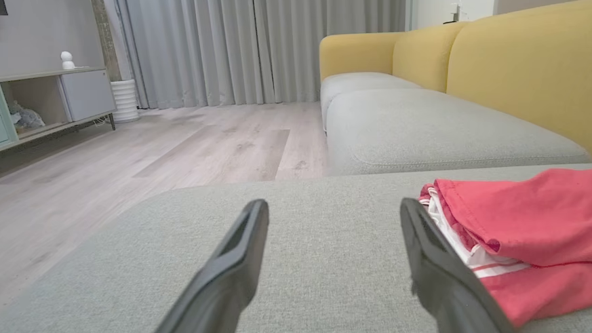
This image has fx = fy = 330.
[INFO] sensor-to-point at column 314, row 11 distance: 351.3cm.
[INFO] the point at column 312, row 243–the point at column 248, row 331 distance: 11.0cm.
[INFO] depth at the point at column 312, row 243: 32.0cm.
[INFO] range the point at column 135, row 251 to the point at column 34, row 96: 259.3cm.
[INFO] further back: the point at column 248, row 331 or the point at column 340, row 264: The point at column 340, row 264.
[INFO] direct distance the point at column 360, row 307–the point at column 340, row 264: 5.2cm.
